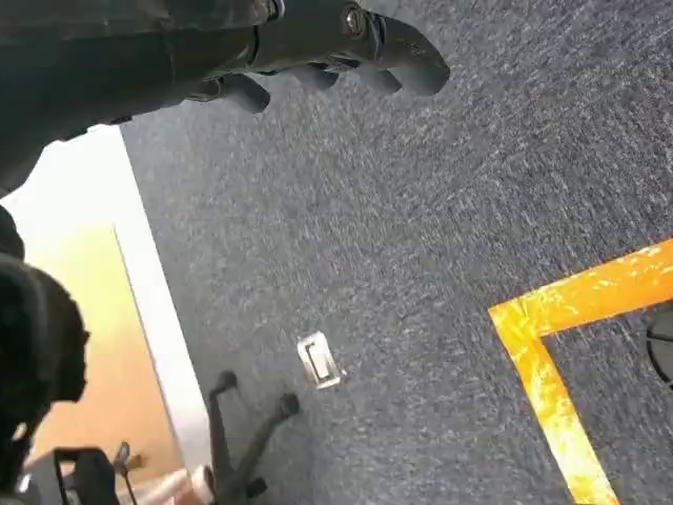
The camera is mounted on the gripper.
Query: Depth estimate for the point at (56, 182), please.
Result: 86.0 cm
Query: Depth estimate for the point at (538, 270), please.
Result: 39.0 cm
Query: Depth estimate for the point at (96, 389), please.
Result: 82.7 cm
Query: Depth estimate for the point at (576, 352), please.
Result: 37.8 cm
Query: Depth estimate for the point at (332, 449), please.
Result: 60.7 cm
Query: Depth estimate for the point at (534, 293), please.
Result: 39.6 cm
